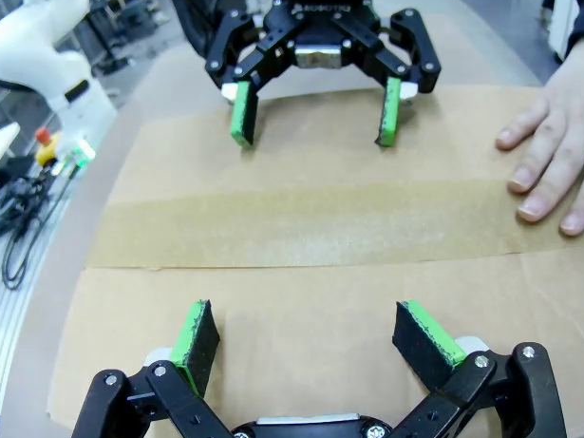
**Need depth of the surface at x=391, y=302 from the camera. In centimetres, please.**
The depth is 14.5 cm.

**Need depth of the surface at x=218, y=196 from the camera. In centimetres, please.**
The depth is 20.2 cm.

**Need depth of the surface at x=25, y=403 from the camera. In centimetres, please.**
The depth is 24.3 cm.

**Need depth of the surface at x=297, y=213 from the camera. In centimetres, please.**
The depth is 18.5 cm.

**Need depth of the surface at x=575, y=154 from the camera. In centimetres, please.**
The depth is 14.7 cm.

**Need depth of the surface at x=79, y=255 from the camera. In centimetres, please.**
The depth is 34.6 cm.

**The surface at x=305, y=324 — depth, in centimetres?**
Close to 14.7 cm.

